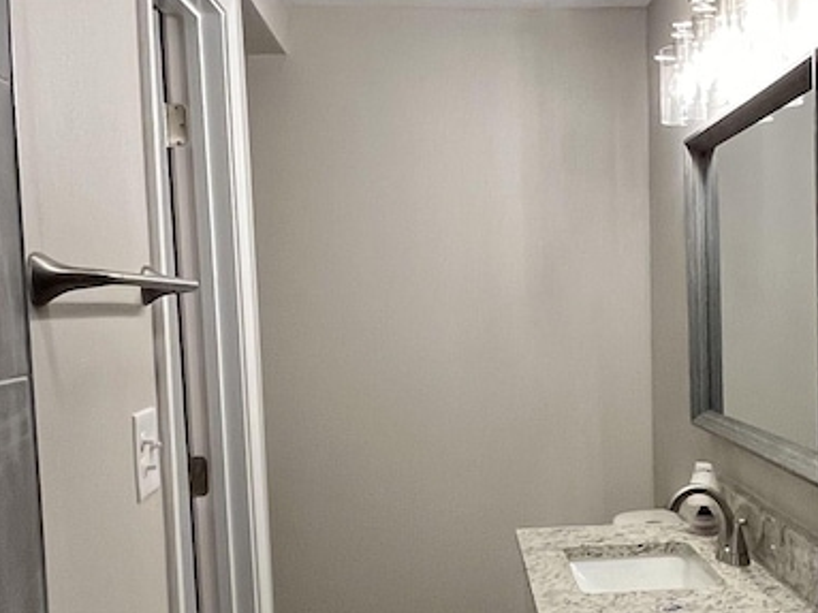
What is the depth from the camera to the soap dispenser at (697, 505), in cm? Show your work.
Edges: (698, 459), (698, 535)
Actual size parallel to the image plane ≈ 16.9 cm
Size in pixels = 535 − 459 = 76 px
Focal length ≈ 1150 px
Depth = focal length × actual size / size in pixels = 1150 × 16.9 / 76 = 255.7 cm
